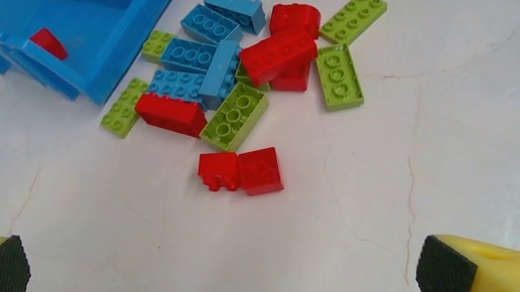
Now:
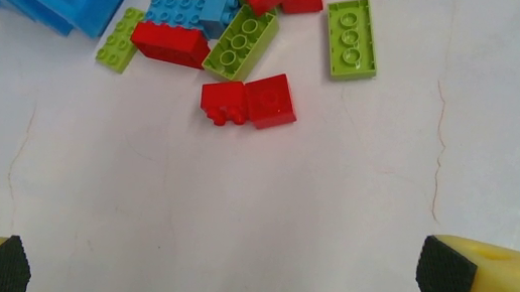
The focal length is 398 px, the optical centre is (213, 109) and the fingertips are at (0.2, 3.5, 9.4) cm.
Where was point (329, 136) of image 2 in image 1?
[312, 204]
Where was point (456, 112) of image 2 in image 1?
[424, 186]
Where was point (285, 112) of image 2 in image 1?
[274, 181]
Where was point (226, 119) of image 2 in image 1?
[220, 185]
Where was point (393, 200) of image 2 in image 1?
[370, 266]
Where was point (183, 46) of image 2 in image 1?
[183, 117]
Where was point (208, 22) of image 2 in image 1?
[206, 96]
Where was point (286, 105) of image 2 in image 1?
[275, 175]
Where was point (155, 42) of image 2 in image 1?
[157, 112]
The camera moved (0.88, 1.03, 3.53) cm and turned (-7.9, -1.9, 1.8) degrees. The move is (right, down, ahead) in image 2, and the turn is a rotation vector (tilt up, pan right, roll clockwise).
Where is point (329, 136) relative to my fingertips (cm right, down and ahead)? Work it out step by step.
Match in image 1: (312, 204)
Lens distortion: small
Without the rotation = (312, 204) rotated by (7.9, 1.9, -1.8) degrees = (326, 145)
Disparity in y = 145 − 136 = 9 px, too small to triangulate
Depth by eye ≈ 28.7 cm
Right of the camera = (x − centre x) × depth / focal length = (329 − 213) × 28.7 / 398 = 8.4 cm
Down from the camera = (y − centre y) × depth / focal length = (136 − 109) × 28.7 / 398 = 1.9 cm
From the fingertips = (right, down, depth) − fingertips = (8.4, 1.9, 28.7) − (0.2, 3.5, 9.4) = (8.2, -1.6, 19.3) cm
Between the fingers? no
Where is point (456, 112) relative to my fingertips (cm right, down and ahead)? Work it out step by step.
Match in image 1: (424, 186)
Lens distortion: small
Without the rotation = (424, 186) rotated by (7.9, 1.9, -1.8) degrees = (439, 124)
Disparity in x = 439 − 456 = -17 px
Pixels from centre = 439 − 213 = 226 px
Depth = (focal length × move right − pixels from centre × move ahead) / disparity = (398 × 0.88 − 226 × 3.53) / (-17) = (350.24 − 797.78) / (-17) = -447.54 / (-17) = 26.3 cm
Right of the camera ≈ 16.2 cm
Down from the camera ≈ 0.2 cm
From the fingertips = (right, down, depth) − fingertips = (16.2, 0.2, 26.3) − (0.2, 3.5, 9.4) = (16.0, -3.3, 16.9) cm
Between the fingers? no
